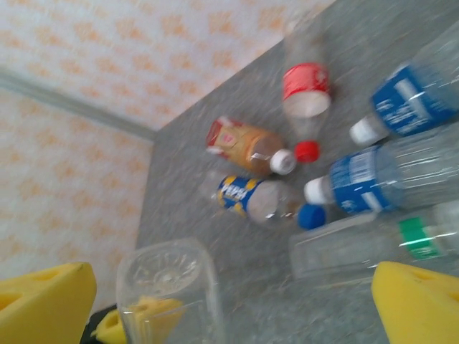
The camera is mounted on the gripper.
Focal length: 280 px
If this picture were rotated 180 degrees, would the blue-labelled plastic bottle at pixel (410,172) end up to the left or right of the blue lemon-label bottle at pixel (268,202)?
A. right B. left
B
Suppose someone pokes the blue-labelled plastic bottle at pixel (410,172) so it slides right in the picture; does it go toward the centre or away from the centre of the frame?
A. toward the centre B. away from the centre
B
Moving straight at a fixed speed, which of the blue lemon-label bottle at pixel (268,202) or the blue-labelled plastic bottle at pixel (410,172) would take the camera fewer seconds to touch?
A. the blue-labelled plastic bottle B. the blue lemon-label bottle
A
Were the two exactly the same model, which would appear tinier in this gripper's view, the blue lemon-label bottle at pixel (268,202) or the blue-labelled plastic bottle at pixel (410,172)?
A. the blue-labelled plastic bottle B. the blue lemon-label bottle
B
